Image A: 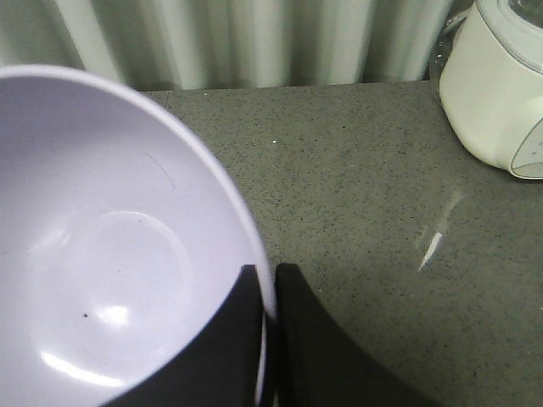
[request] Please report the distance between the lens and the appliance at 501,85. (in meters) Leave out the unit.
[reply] 0.470
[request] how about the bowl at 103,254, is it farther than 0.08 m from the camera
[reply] Yes.
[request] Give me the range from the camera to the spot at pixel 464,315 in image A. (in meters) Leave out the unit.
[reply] 0.455
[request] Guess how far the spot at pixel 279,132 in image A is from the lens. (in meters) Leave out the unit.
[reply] 0.616
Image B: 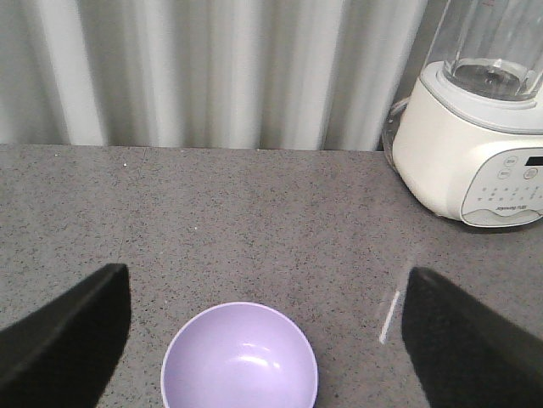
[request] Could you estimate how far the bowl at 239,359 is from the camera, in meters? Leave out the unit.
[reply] 0.414
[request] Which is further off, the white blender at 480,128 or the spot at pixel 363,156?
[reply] spot at pixel 363,156
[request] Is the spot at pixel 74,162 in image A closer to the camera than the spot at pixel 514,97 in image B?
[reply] Yes.
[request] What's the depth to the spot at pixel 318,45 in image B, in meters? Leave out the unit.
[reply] 0.641
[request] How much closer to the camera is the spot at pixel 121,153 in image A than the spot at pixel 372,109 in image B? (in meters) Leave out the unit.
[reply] 0.581
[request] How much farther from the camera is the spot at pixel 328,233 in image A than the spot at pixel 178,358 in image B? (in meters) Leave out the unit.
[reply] 0.135
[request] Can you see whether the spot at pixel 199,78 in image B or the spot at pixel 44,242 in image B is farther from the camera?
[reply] spot at pixel 199,78 in image B
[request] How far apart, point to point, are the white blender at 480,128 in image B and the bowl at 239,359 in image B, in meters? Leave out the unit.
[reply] 0.385
